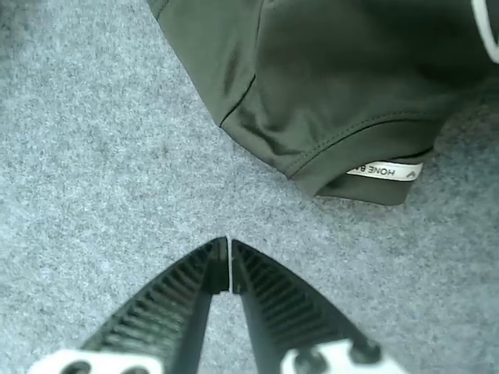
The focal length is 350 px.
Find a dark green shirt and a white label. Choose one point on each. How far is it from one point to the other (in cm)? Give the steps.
Dark green shirt: at (327, 78), depth: about 18.8 cm
White label: at (384, 170), depth: about 19.0 cm
Offset across the image: about 5.8 cm
Depth offset = 19.0 - 18.8 = 0.2 cm
Straight-line distance = sqrt(offset across the image^2 + depth offset^2) = sqrt(5.8^2 + 0.2^2) = 5.8 cm
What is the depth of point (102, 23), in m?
0.249
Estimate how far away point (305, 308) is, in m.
0.094
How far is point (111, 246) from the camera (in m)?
0.277
